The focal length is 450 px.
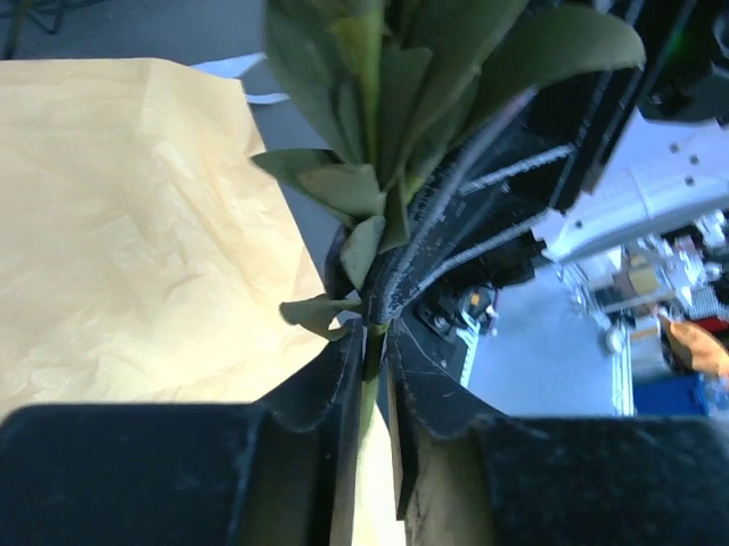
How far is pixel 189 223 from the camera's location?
1.194 feet

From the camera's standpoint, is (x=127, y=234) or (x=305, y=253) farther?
(x=305, y=253)

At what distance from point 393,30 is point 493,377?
1.889ft

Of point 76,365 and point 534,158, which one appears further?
point 76,365

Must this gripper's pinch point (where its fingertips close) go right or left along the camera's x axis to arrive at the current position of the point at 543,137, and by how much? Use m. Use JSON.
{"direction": "right", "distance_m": 0.051}

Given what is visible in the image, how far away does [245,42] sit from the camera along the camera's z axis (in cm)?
50.1

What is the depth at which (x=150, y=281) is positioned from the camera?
334mm

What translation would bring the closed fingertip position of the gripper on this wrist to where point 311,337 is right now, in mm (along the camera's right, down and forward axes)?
(-57, 41, 275)

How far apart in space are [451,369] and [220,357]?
0.964ft

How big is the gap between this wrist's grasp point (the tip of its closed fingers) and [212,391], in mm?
245

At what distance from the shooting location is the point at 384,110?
0.10 m

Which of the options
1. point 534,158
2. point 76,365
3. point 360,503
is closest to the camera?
point 534,158

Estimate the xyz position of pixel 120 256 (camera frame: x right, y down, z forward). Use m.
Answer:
(-0.184, -0.013, 0.325)

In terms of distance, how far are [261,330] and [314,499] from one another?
0.34 meters

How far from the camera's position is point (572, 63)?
0.298 ft

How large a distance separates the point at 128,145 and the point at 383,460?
0.35 meters

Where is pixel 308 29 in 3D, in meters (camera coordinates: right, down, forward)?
(-0.013, -0.049, 0.089)

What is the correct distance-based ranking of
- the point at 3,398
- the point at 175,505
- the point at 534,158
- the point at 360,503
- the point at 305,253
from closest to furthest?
the point at 175,505 → the point at 534,158 → the point at 3,398 → the point at 360,503 → the point at 305,253

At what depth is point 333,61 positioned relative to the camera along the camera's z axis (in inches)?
3.54

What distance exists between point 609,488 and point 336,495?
0.192 feet

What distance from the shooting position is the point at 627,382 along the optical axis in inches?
34.63

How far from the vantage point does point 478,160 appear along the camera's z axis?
0.375 feet

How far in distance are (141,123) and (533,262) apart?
0.42 metres

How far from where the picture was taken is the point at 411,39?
9.2 centimetres

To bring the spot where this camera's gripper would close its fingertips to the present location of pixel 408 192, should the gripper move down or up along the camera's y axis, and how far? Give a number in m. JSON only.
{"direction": "up", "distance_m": 0.038}

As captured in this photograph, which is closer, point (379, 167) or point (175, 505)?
point (175, 505)

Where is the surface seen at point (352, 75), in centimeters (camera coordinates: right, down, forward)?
(-0.4, -4.0, 9.0)
